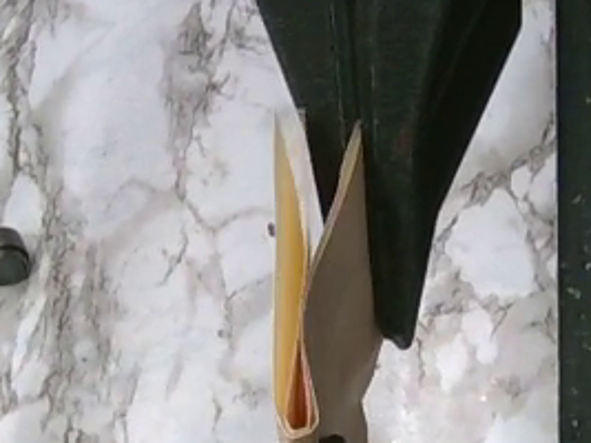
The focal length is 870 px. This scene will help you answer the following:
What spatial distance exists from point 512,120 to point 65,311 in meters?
0.25

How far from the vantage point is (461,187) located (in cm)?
42.9

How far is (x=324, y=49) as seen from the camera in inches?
5.61

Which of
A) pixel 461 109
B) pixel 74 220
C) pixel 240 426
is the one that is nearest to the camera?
pixel 461 109

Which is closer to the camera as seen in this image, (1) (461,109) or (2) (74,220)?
(1) (461,109)

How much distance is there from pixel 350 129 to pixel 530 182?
29.2 cm

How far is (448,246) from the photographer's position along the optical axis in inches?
16.32

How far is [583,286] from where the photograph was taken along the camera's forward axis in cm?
38.9

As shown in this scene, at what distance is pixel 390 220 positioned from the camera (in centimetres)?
15.0

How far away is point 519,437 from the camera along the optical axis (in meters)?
0.36

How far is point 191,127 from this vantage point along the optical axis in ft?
1.63

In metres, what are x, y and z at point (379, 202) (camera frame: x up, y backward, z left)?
(0.003, -0.149, -0.015)

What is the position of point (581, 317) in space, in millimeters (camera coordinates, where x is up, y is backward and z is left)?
(-43, -382, -129)

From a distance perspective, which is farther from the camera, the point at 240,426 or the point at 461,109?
the point at 240,426

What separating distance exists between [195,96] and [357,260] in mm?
375

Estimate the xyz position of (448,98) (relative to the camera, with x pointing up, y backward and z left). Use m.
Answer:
(0.023, -0.167, -0.029)

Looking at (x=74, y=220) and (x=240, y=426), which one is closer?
(x=240, y=426)

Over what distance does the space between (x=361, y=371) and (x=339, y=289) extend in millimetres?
24

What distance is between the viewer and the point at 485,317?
391 millimetres

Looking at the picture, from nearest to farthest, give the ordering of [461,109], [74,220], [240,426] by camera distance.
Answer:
1. [461,109]
2. [240,426]
3. [74,220]

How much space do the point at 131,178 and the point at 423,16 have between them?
14.53 inches

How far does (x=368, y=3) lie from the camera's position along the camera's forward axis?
139 mm

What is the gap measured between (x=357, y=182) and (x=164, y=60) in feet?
1.32
